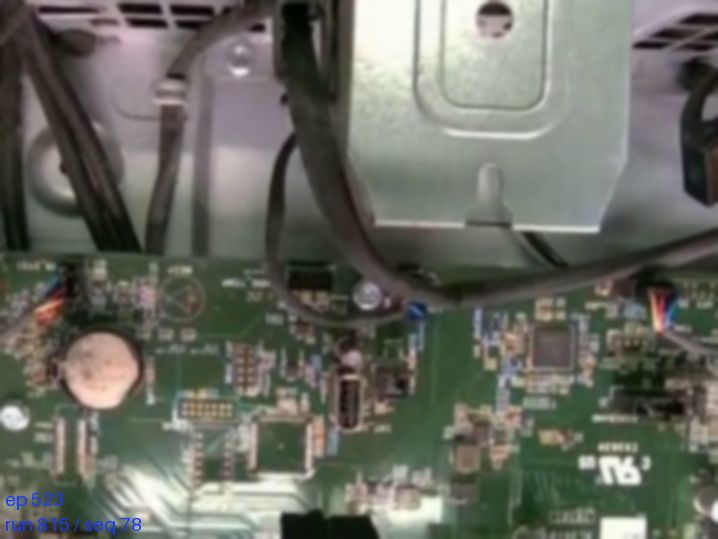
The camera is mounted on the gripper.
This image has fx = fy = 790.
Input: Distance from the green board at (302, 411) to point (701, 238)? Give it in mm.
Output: 114 mm
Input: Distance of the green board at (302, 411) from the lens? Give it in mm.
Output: 215 mm
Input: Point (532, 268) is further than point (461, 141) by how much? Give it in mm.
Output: 86 mm
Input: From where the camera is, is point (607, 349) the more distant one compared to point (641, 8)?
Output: Yes
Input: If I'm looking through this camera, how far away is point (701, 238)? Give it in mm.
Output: 212 mm
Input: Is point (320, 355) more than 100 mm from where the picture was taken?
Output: Yes
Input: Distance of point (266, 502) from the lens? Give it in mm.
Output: 215 mm
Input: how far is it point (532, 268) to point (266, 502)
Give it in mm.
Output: 97 mm
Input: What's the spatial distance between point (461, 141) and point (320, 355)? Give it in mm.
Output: 97 mm
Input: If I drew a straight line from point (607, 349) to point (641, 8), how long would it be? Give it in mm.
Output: 92 mm
